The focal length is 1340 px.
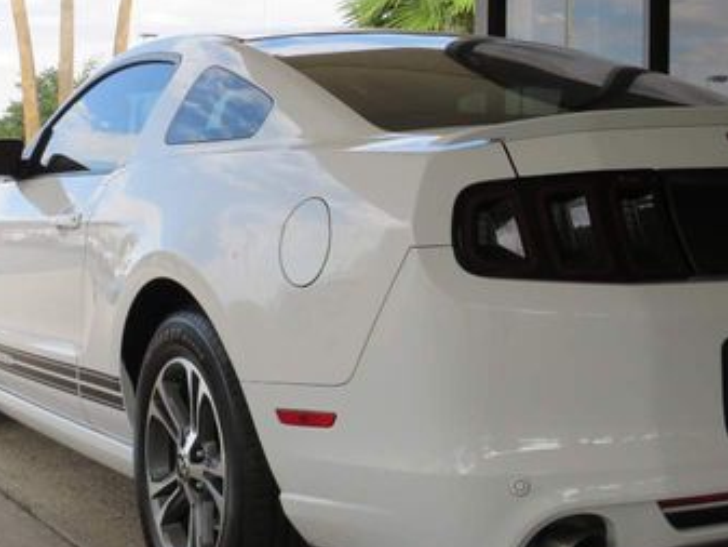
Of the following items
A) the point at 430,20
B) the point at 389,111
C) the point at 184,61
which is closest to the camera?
the point at 389,111

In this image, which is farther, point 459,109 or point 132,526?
point 132,526

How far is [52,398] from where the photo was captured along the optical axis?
435 cm

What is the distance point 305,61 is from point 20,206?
1577 millimetres

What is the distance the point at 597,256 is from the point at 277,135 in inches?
38.3

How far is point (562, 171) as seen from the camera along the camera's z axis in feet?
8.62

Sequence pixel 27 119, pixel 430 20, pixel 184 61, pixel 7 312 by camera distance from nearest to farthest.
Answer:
pixel 184 61 → pixel 7 312 → pixel 430 20 → pixel 27 119

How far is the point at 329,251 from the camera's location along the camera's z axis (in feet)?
9.32

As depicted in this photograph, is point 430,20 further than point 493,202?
Yes

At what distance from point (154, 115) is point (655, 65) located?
3770 millimetres

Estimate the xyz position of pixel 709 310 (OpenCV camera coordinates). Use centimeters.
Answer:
(68, 7, 261)

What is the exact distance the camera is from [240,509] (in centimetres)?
309

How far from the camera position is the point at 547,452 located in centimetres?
254

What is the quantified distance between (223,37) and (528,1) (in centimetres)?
466

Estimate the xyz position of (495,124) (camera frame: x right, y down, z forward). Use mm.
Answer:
(290, -328, 2917)

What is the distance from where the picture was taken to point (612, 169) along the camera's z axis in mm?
2633

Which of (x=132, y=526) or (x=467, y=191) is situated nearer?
(x=467, y=191)

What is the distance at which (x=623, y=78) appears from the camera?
3.76 metres

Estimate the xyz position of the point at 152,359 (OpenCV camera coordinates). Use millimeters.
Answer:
(-539, 219, 3500)

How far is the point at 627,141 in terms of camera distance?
2.67m

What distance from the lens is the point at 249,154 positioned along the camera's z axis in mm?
3263

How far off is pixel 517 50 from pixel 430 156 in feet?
4.41

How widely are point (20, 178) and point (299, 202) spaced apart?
2.08m
